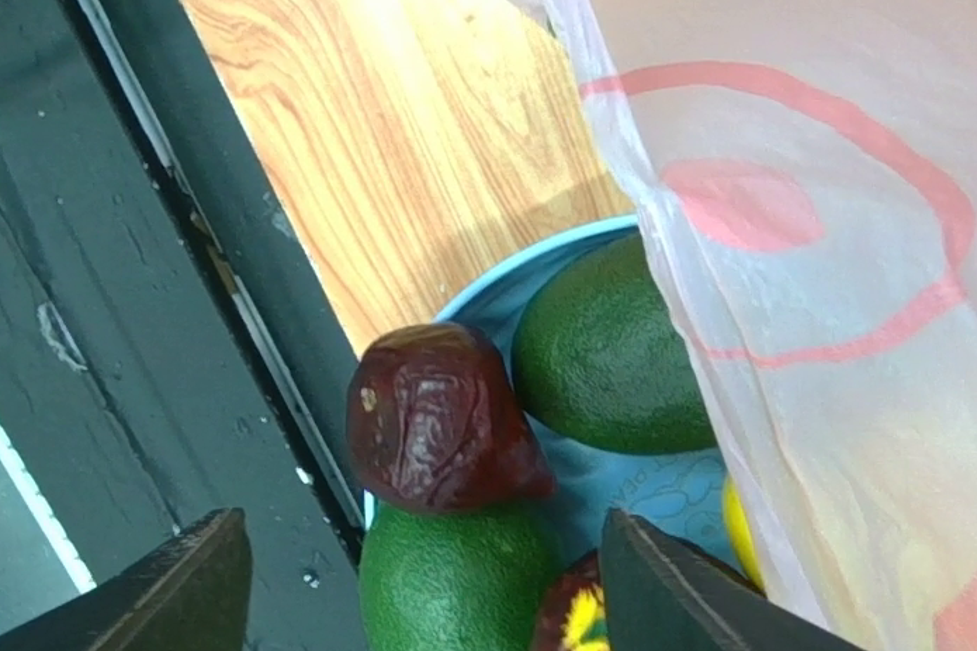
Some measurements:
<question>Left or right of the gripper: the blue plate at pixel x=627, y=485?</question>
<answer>right</answer>
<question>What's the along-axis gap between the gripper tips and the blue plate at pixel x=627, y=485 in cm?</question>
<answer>7.5</answer>
